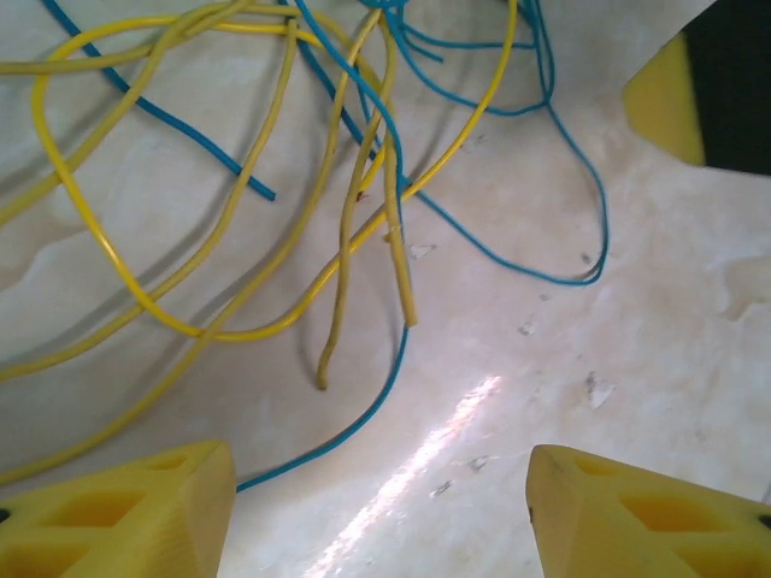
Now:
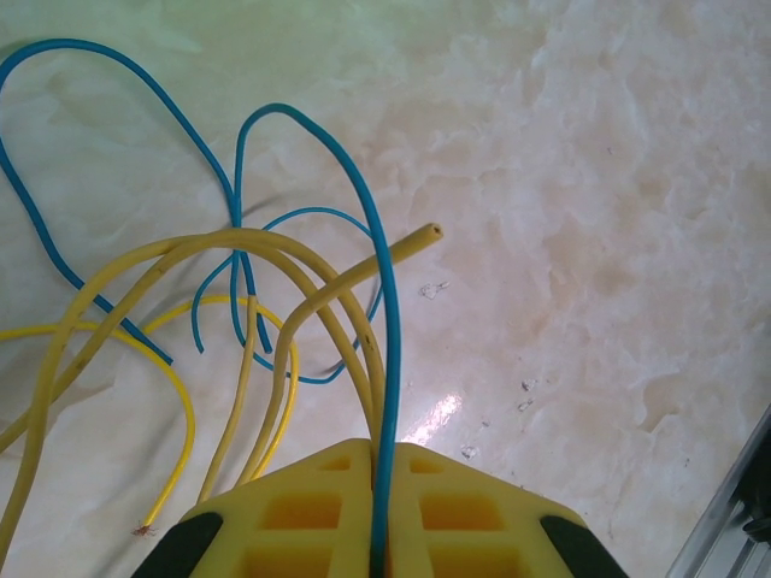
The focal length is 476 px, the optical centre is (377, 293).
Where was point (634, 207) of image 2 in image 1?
hidden
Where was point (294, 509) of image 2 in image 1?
on the gripper
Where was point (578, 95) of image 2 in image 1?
out of view
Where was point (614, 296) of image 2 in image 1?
[680, 166]
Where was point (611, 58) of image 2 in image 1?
out of view
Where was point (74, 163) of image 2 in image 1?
out of view
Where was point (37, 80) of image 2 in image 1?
out of view
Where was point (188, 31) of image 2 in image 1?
out of view
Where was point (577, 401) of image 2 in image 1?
[648, 280]
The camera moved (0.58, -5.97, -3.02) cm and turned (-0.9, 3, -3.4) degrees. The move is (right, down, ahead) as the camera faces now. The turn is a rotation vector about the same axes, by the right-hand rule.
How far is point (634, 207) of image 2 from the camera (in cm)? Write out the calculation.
Same point in image 1: hidden, so can't triangulate
Depth ≈ 28.4 cm
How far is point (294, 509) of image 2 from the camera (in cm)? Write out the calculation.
Same point in image 1: it moves with the camera, so can't triangulate
Depth ≈ 7.2 cm
